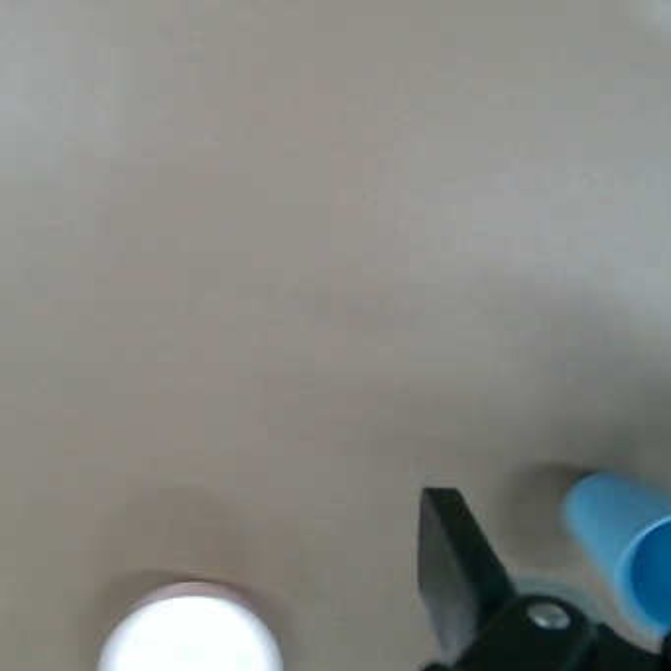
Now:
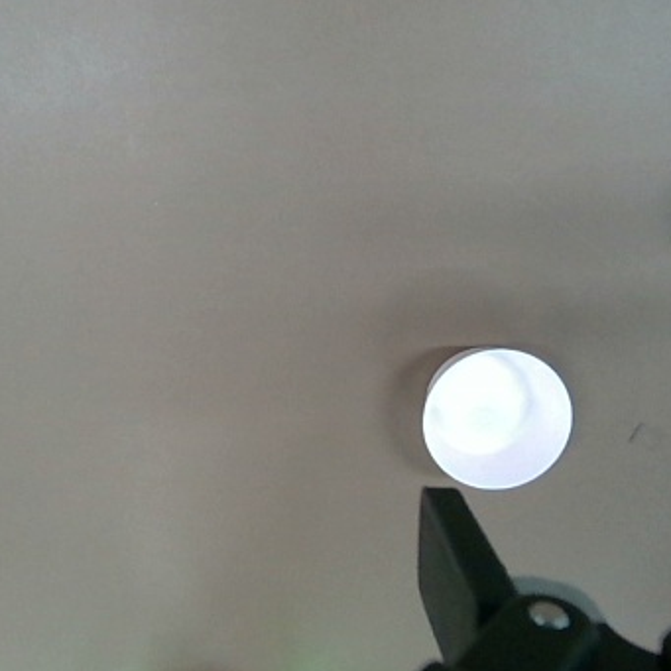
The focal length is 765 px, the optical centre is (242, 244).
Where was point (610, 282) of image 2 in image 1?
[360, 553]
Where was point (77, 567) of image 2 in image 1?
out of view
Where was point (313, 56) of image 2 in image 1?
[111, 228]
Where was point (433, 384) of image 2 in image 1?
[139, 618]
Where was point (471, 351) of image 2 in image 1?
[190, 591]
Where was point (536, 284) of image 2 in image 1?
[282, 534]
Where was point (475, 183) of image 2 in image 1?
[245, 411]
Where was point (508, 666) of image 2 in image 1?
on the gripper
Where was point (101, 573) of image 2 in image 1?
out of view
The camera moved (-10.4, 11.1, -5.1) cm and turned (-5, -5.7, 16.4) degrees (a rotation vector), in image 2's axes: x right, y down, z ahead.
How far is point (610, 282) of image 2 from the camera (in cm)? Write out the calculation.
Match in image 1: (360, 553)
Lens distortion: small
With the camera's turn undone = (360, 553) rotated by (5, 5.7, -16.4) degrees = (507, 430)
Disparity in y = 430 − 282 = 148 px
Pixels from centre = 430 − 244 = 186 px
Depth = (focal length × move down − pixels from centre × move ahead) ÷ disparity = (765 × 11.1 − 186 × (-5.1)) ÷ 148 = (8491.5 − (-948.6)) ÷ 148 = 9440.1 ÷ 148 = 63.8 cm
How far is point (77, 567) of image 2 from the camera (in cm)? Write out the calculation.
Match in image 1: out of view, so can't triangulate
Depth by eye ≈ 68.9 cm
